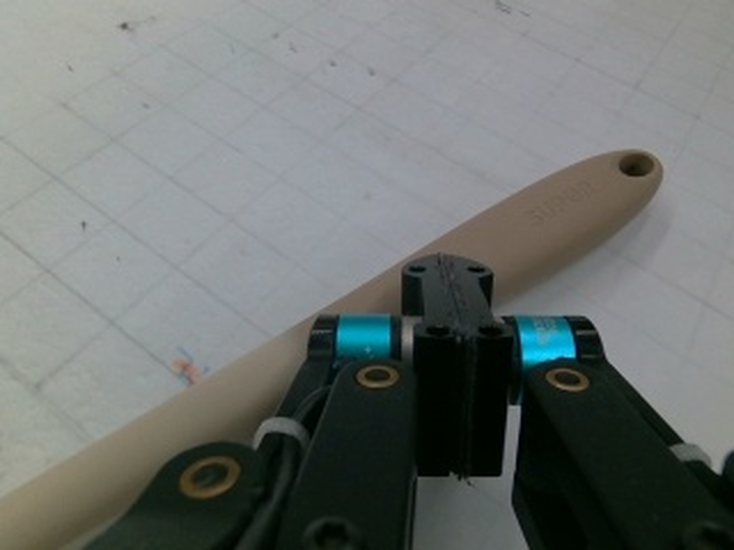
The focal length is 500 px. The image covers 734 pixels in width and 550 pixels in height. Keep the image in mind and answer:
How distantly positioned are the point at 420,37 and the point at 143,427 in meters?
0.165

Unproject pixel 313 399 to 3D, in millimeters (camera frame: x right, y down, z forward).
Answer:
(-7, 17, 69)

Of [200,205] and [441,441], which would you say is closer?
[441,441]

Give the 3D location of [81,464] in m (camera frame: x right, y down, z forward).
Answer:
(-0.050, 0.033, 0.089)

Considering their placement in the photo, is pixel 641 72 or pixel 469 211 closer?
pixel 469 211

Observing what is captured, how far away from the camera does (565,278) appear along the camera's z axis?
5.21 inches

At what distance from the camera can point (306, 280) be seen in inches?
5.13

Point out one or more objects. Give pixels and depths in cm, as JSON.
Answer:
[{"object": "handle", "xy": [549, 225], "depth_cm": 11.8}]

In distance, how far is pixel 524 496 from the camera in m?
0.069

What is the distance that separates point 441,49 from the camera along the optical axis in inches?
7.32

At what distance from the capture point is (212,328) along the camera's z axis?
4.81 inches

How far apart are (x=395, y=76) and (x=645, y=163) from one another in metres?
0.088

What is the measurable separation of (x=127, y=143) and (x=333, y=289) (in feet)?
0.261

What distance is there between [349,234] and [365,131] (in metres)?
0.042

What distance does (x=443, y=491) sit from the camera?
0.345 ft

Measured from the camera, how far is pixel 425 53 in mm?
184

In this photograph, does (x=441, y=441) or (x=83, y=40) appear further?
(x=83, y=40)

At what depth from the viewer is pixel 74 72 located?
167 mm
